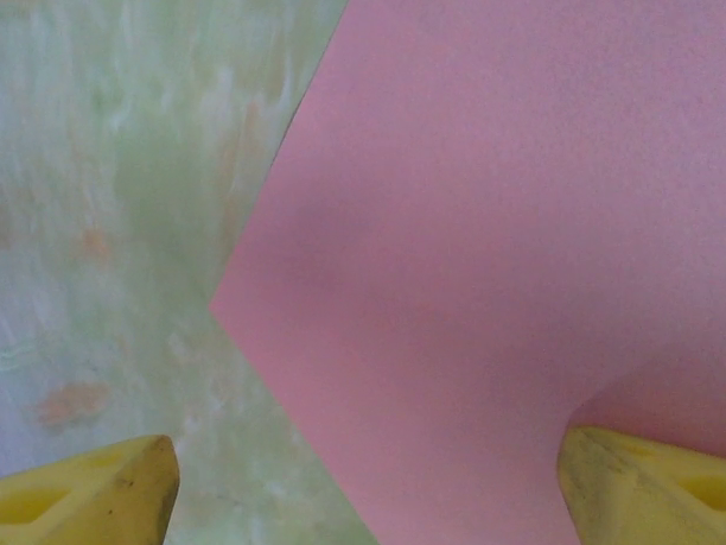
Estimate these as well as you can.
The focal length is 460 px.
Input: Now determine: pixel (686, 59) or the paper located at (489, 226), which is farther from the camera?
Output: the paper located at (489, 226)
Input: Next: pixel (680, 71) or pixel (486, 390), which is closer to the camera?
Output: pixel (680, 71)
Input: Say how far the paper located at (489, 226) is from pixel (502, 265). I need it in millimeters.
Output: 8 millimetres
